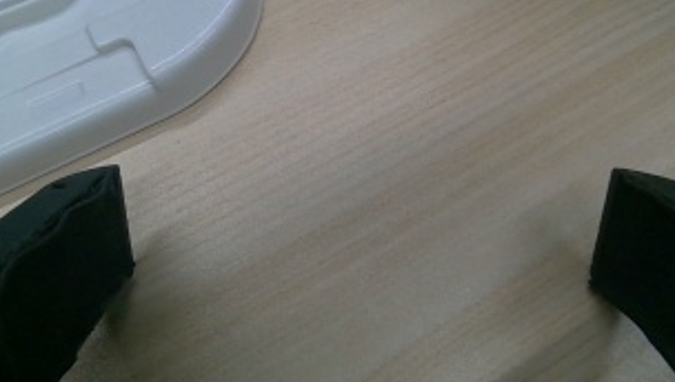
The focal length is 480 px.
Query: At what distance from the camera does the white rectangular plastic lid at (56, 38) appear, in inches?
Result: approx. 4.4 inches
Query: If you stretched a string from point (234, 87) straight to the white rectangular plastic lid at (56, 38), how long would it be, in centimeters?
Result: approx. 4.4 centimeters
